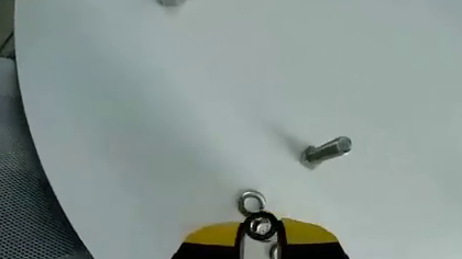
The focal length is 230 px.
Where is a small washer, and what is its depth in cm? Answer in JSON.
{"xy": [249, 196], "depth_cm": 15.4}
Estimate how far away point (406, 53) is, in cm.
19.4
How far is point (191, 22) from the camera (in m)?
0.19
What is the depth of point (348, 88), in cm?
17.9
